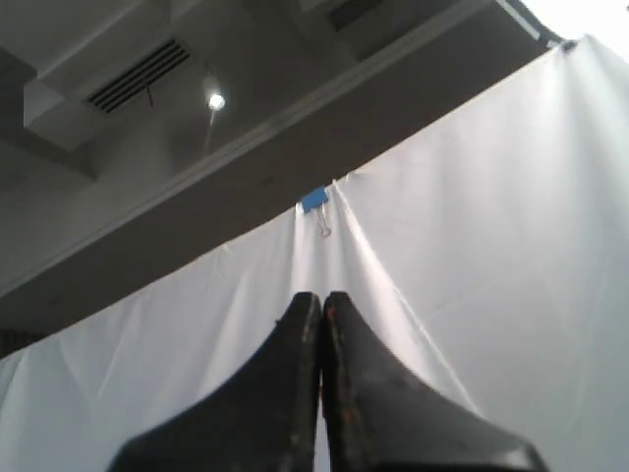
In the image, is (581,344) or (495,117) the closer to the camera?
(581,344)

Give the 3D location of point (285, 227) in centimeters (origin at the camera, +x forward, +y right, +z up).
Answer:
(95.9, -5.7, -2.3)

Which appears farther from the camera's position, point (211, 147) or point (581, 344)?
point (211, 147)

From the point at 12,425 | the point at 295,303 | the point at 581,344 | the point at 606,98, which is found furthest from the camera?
the point at 12,425

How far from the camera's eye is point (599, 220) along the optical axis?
2.168 feet

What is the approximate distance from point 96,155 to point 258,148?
1457mm

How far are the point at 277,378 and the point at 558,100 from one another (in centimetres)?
84.7

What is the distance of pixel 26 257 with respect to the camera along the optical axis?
145.14 inches

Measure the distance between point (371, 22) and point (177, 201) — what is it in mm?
1966

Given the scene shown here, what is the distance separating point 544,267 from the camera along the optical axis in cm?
66.2

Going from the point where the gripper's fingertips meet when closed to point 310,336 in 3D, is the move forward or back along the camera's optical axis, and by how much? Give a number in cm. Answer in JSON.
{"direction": "back", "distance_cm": 2.8}

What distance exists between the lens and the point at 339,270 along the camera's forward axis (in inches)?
31.56

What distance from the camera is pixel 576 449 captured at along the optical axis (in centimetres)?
53.8

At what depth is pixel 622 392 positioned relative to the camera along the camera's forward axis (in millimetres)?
546

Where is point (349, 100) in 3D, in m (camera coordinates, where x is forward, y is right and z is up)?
(3.399, 0.245, 0.808)

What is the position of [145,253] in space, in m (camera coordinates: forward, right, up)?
(3.532, -1.224, -0.271)

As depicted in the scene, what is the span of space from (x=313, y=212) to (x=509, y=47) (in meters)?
2.522

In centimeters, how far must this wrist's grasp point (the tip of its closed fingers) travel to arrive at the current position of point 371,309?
62.2

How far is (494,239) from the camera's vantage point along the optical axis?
2.355 feet

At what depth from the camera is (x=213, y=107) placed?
373.4cm

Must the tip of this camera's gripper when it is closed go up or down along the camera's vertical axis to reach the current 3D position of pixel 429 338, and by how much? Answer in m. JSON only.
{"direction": "down", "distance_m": 0.140}

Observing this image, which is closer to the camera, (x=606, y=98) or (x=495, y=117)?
(x=606, y=98)

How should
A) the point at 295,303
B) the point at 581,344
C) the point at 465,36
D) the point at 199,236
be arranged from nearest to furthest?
the point at 295,303 < the point at 581,344 < the point at 465,36 < the point at 199,236

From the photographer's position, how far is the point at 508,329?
0.643 m

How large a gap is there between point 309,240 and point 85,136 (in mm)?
3443

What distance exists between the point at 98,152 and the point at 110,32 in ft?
3.502

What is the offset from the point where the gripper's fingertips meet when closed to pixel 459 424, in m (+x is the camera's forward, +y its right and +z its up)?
(-0.059, 0.017, 0.007)
